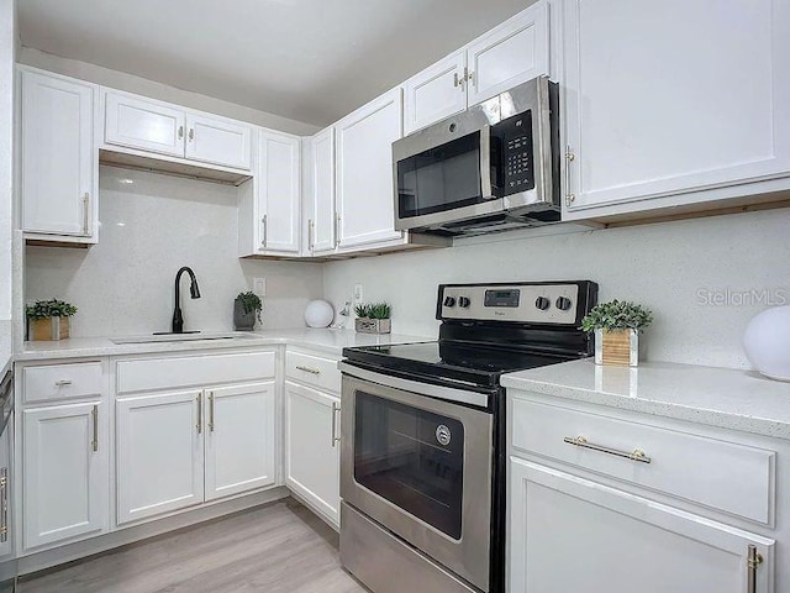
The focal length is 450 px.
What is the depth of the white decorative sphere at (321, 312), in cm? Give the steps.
Opposite edges: (303, 314), (335, 314)
Real size ≈ 21.6 cm
Size in pixels = 335 − 303 = 32 px
Distance = focal length × real size / size in pixels = 450 × 21.6 / 32 = 303.8 cm
